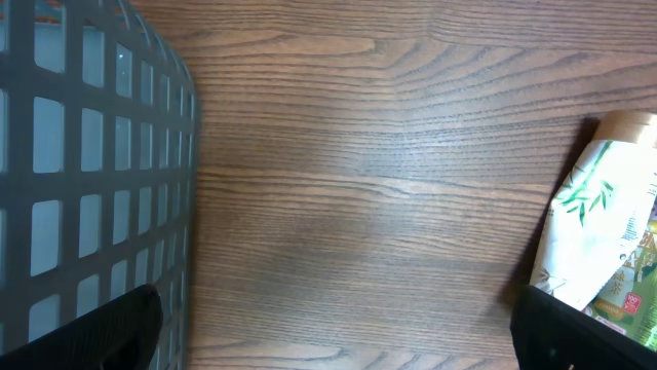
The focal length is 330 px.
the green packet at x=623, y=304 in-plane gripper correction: 24 centimetres to the right, then 13 centimetres down
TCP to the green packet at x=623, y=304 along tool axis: 13 centimetres
